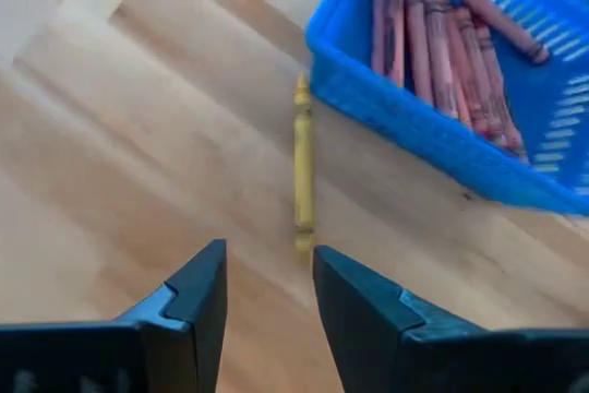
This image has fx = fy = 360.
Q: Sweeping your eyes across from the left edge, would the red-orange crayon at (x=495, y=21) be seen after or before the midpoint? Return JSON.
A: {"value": "after"}
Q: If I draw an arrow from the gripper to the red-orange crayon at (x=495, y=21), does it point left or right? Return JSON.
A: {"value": "right"}
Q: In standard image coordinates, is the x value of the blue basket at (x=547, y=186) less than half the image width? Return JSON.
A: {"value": "no"}
